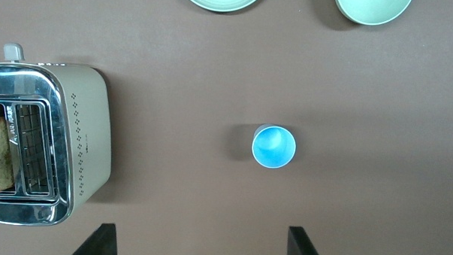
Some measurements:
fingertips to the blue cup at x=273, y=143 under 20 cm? nope
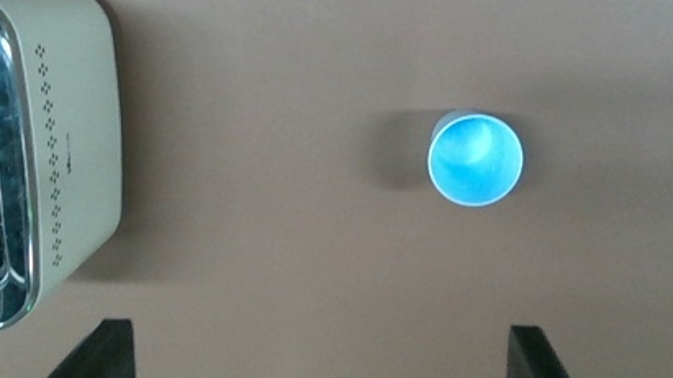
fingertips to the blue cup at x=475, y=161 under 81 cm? yep
